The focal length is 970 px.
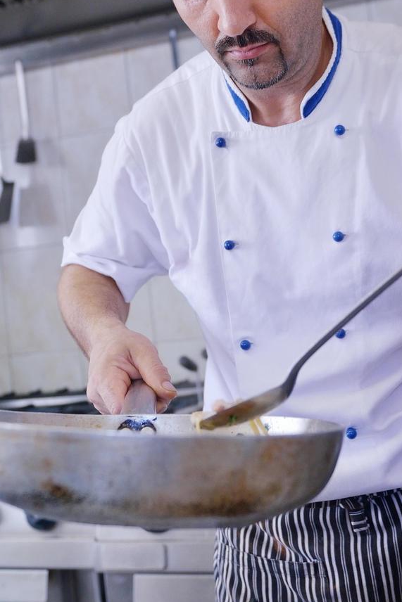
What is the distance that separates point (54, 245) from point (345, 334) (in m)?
1.82

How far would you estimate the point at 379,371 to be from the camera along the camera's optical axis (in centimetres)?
136

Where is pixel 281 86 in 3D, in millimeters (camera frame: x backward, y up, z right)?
(-1409, 317, 119)

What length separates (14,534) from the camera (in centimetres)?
219

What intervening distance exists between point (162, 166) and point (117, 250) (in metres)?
0.16

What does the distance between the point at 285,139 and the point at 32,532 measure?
3.79ft

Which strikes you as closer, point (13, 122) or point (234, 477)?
point (234, 477)

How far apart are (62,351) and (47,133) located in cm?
69

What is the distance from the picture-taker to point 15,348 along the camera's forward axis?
3.12 m

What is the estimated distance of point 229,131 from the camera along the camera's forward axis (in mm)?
1472

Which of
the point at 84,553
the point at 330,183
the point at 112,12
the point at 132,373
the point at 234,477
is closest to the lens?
the point at 234,477

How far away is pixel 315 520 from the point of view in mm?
1323

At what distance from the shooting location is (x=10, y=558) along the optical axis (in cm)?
218

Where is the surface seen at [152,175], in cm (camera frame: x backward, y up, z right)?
(-152, 20, -8)

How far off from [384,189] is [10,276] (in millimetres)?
1932

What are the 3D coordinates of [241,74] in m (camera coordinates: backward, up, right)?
(-1.33, 0.32, 0.06)

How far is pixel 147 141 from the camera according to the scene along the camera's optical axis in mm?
1527

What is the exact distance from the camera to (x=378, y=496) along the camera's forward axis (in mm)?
1320

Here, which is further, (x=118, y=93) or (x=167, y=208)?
(x=118, y=93)

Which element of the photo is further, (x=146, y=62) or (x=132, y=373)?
(x=146, y=62)

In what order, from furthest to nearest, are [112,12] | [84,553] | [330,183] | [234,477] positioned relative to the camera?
[112,12] > [84,553] > [330,183] > [234,477]

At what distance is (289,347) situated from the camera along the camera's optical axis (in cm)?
140

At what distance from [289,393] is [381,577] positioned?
428 mm
